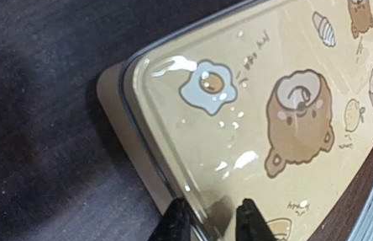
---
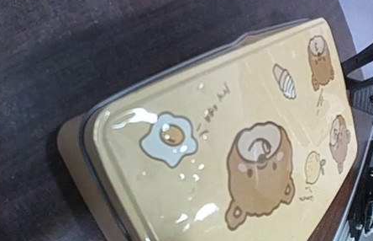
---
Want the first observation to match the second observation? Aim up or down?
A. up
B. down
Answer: A. up
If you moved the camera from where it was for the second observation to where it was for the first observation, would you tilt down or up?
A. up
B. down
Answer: B. down
